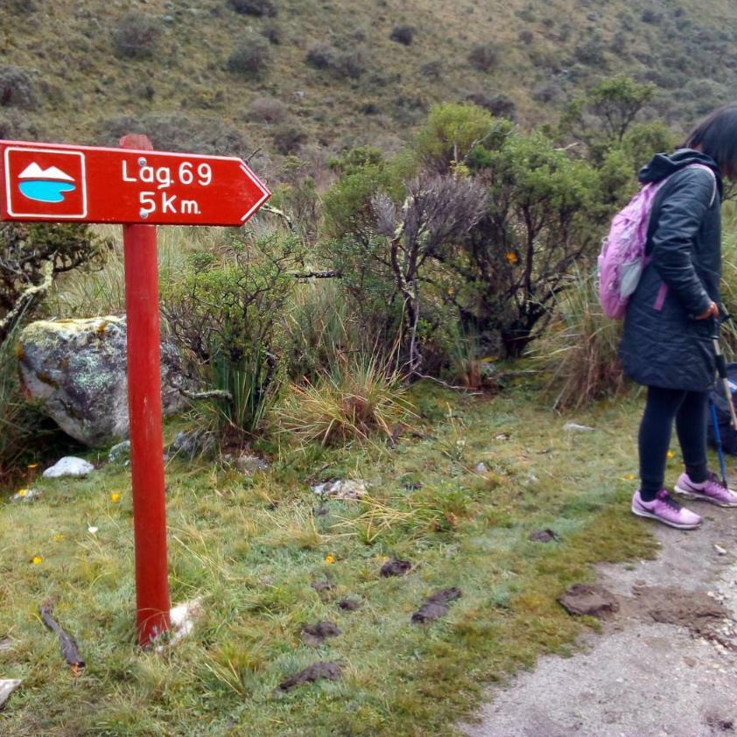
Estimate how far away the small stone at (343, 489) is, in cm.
430.1
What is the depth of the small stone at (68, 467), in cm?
499.2
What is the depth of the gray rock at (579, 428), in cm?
500.0
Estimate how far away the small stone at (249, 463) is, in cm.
468.4
